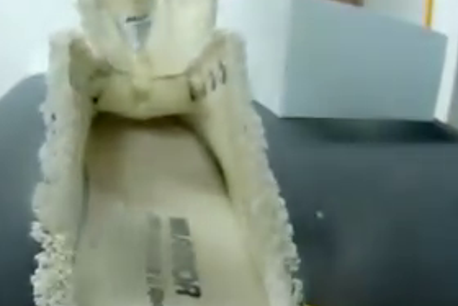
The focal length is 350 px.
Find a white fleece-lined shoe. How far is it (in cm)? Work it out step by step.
Pixel: (167, 285)
Endpoints: (35, 234), (286, 219)
Size in pixels = √((286 - 35)² + (234 - 219)²) = 251 px
Actual size ≈ 7.4 cm
Distance from the camera = focal length × actual size / size in pixels = 350 × 7.4 / 251 = 10.3 cm
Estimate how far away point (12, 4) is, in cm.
120.8
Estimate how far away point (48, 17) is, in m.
1.275
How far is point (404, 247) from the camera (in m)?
0.173
